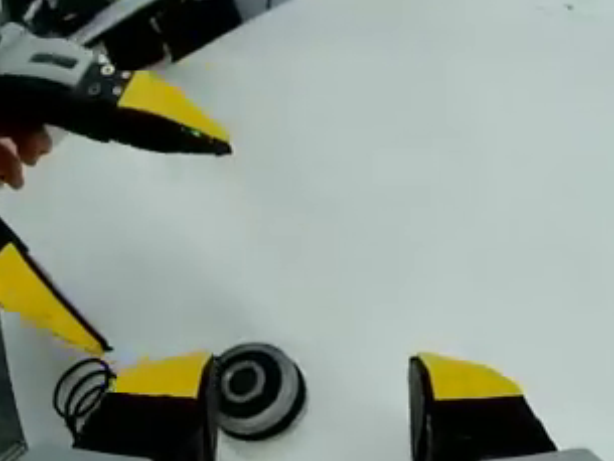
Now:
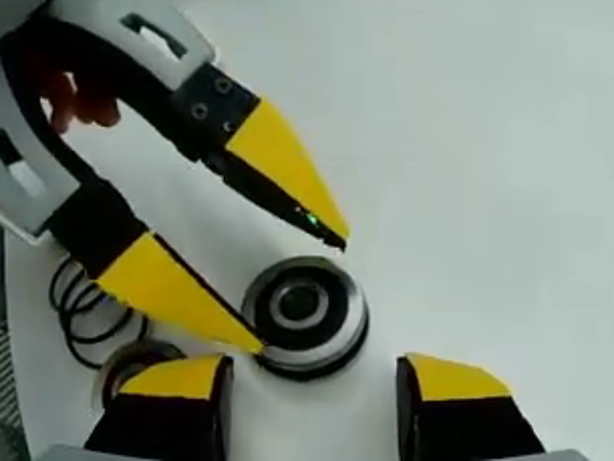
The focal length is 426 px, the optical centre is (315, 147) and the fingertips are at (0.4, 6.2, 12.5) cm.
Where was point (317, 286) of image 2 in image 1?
[255, 366]
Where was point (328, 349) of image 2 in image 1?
[270, 414]
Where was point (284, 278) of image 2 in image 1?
[231, 363]
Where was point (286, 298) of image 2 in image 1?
[233, 379]
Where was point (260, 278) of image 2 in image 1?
[213, 364]
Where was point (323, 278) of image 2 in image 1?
[260, 359]
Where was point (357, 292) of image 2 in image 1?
[289, 367]
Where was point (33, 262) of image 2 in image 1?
[32, 368]
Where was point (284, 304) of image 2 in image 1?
[232, 384]
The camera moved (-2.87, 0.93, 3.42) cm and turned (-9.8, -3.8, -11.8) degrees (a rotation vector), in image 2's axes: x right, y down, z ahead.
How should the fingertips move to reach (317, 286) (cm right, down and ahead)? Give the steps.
Match in image 1: (255, 366)
Lens distortion: too large to triangulate
Estimated depth ≈ 13.4 cm
Right of the camera ≈ 0.1 cm
Down from the camera ≈ 4.6 cm
From the fingertips = (right, down, depth) - fingertips = (0.1, 4.6, 13.4) - (0.4, 6.2, 12.5) = (-0.3, -1.6, 0.9) cm
Between the fingers? maybe
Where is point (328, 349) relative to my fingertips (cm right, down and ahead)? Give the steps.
Match in image 1: (270, 414)
Lens distortion: too large to triangulate
Estimated depth ≈ 11.9 cm
Right of the camera ≈ 0.4 cm
Down from the camera ≈ 6.1 cm
From the fingertips = (right, down, depth) - fingertips = (0.4, 6.1, 11.9) - (0.4, 6.2, 12.5) = (0.0, -0.1, -0.6) cm
Between the fingers? yes
